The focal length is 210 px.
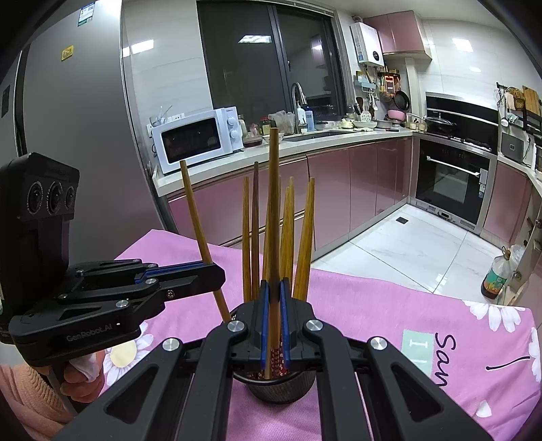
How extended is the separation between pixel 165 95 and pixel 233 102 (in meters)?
0.507

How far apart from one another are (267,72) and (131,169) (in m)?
1.357

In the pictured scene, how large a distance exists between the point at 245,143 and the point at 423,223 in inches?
66.69

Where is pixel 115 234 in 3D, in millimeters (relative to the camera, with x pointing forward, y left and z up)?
(609, 584, 7)

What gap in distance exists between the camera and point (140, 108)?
0.871 meters

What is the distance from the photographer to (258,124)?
1415 mm

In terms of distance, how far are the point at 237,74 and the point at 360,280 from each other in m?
1.571

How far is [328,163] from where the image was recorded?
110.6 cm

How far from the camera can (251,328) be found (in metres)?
0.081

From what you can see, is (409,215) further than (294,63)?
Yes

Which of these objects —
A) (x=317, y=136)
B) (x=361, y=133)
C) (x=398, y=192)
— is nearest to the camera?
(x=361, y=133)

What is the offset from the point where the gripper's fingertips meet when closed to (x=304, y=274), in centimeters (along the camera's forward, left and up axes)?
(3.8, -2.5, 0.5)

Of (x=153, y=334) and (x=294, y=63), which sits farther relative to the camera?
(x=294, y=63)

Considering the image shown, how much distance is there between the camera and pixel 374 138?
1235mm

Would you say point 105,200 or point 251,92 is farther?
point 251,92

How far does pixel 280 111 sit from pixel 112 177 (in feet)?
4.046

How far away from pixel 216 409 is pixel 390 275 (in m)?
1.405

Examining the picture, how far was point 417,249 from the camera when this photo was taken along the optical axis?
4.354 ft

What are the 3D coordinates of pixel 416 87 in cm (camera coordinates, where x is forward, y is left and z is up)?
(145.5, -160.8, 166.4)

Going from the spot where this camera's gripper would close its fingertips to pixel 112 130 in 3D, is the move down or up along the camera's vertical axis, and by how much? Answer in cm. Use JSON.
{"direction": "up", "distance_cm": 38.3}

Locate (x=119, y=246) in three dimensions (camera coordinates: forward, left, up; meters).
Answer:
(0.633, 0.585, -0.038)

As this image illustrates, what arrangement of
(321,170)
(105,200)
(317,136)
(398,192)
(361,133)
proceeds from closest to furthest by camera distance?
1. (105,200)
2. (321,170)
3. (361,133)
4. (317,136)
5. (398,192)

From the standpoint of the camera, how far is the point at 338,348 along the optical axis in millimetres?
66

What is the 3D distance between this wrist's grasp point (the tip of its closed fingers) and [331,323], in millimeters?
158

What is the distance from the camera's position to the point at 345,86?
1672 mm

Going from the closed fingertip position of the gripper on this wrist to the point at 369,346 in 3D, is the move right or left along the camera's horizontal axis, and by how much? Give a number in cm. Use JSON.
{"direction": "right", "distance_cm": 3.5}

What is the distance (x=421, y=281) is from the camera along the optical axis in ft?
3.540
